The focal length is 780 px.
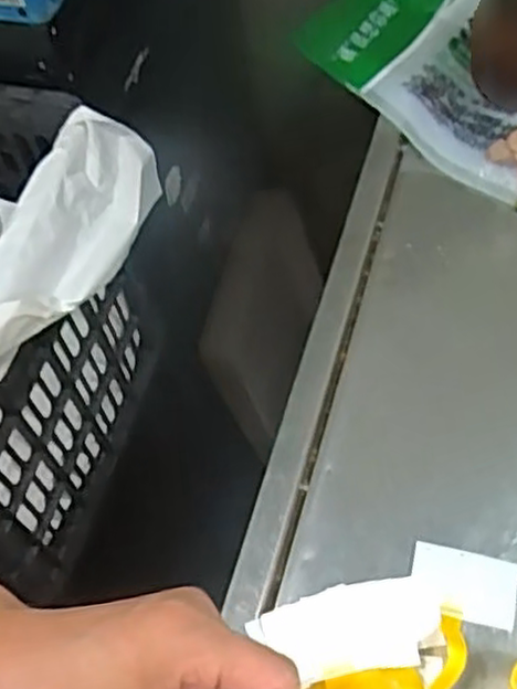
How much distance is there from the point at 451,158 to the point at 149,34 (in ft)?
1.101

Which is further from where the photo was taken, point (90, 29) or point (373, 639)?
point (90, 29)

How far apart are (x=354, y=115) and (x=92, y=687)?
2.735 ft

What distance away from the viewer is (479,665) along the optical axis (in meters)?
0.395

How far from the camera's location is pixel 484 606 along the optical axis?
1.346 feet

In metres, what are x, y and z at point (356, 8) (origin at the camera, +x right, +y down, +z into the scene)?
(0.079, -0.262, 0.655)

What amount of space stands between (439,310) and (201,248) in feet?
1.595

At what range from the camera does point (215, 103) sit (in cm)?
94.2

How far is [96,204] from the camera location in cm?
58.5

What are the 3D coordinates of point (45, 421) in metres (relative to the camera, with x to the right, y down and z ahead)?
(-0.164, 0.061, 0.620)

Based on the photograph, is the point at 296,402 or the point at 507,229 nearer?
the point at 296,402

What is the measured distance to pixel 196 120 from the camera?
91.9 centimetres

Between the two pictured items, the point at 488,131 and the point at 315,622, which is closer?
the point at 315,622

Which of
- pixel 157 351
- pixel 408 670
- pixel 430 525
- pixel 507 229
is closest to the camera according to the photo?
pixel 408 670

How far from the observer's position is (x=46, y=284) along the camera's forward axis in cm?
53.5

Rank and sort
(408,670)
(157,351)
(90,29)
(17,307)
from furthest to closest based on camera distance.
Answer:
(157,351), (90,29), (17,307), (408,670)

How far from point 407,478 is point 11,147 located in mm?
435

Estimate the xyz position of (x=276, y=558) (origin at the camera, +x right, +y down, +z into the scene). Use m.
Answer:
(0.010, 0.119, 0.427)

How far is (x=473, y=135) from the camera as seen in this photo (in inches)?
24.20

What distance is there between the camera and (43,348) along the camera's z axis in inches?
23.47

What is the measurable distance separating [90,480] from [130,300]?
169 mm

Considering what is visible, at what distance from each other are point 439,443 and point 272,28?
0.644 m

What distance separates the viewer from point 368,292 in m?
0.547
